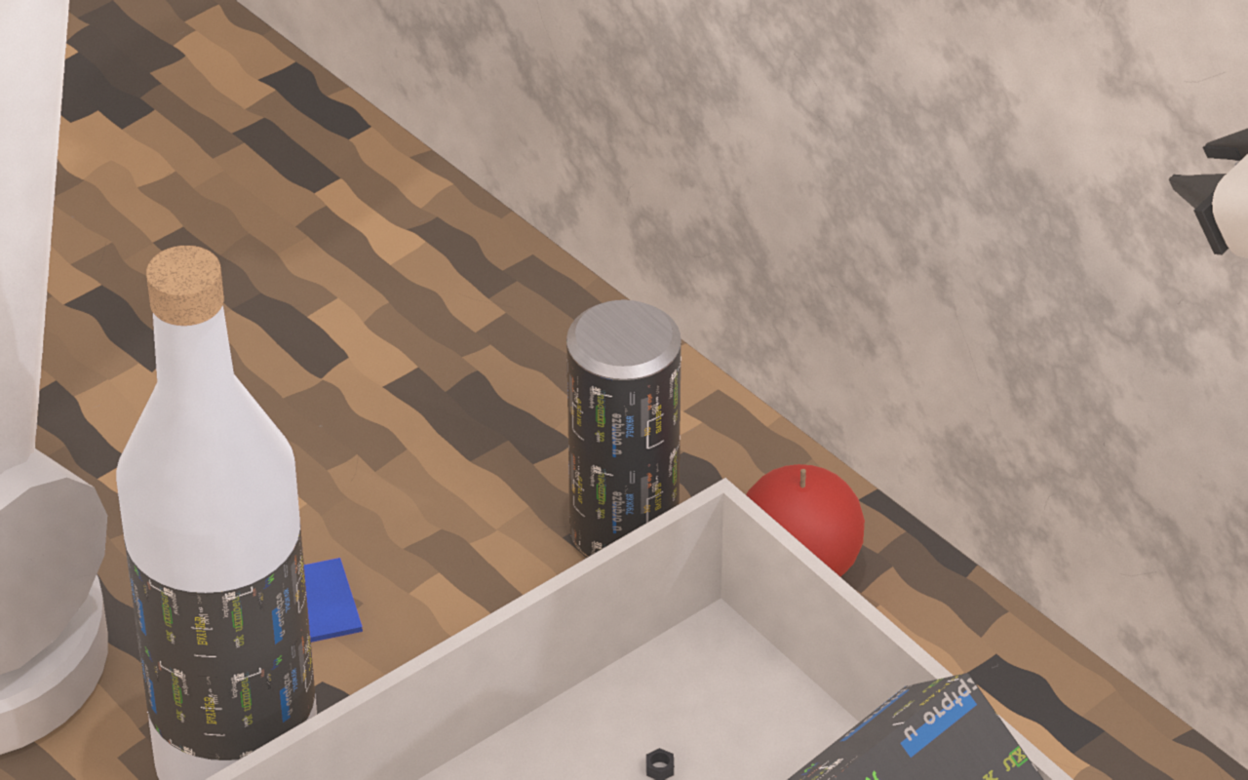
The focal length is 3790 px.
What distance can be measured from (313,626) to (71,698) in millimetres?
121

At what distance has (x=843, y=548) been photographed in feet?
5.88

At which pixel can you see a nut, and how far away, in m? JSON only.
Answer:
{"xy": [660, 758], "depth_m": 1.738}

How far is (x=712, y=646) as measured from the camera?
1791 mm

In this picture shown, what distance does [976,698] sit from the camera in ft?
5.16

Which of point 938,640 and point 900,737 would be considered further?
point 938,640

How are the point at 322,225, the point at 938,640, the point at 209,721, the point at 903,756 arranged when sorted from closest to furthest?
the point at 903,756 < the point at 209,721 < the point at 938,640 < the point at 322,225

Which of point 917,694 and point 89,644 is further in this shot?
point 89,644

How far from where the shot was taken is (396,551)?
1.84m

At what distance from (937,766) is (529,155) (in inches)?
35.56

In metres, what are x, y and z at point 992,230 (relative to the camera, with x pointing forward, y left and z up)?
(2.048, -0.199, 0.086)

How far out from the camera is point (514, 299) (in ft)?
6.46

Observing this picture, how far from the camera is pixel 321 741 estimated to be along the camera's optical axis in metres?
1.67

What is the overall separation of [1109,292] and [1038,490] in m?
0.18

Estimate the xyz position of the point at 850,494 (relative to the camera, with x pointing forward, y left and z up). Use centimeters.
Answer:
(180.2, -10.8, -5.0)

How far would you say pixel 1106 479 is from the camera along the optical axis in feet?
6.81

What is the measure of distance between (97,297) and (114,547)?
0.18 meters

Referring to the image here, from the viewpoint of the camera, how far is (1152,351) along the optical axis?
1.99 m

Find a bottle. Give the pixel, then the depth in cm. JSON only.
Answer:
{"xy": [212, 541], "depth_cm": 159.6}
